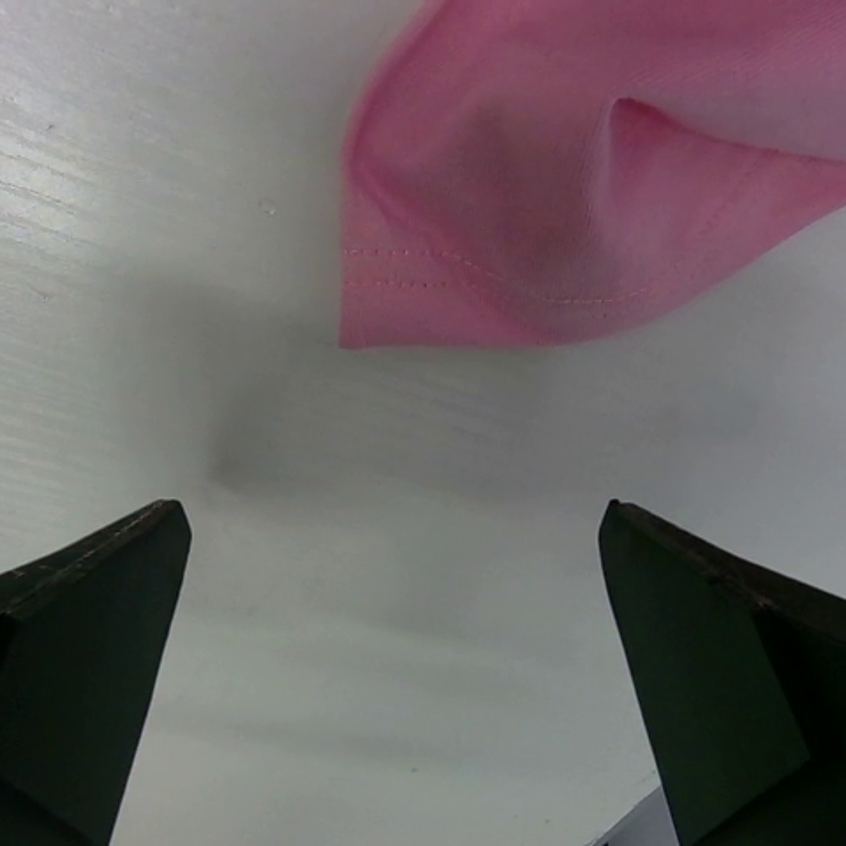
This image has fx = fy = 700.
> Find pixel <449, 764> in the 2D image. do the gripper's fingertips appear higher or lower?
higher
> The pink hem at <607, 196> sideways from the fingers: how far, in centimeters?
right 3.3
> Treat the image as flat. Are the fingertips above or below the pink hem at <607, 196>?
below
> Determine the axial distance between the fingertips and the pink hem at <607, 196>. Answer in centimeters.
1.3
